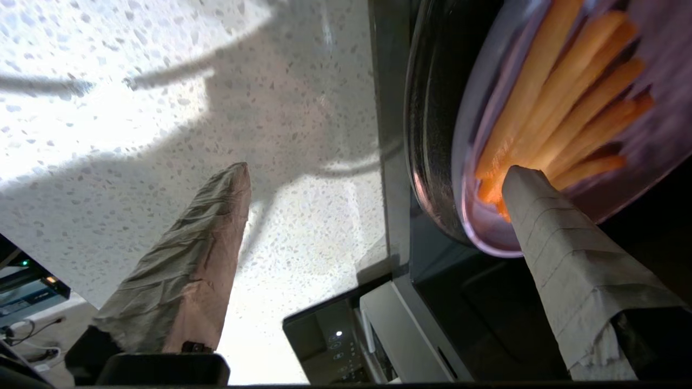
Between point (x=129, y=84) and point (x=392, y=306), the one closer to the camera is point (x=129, y=84).
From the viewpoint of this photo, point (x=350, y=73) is 19.1 cm away.
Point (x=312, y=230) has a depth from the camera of 26.0 cm.
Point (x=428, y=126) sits 13.3 cm from the camera.
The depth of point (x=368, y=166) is 24.1 cm.
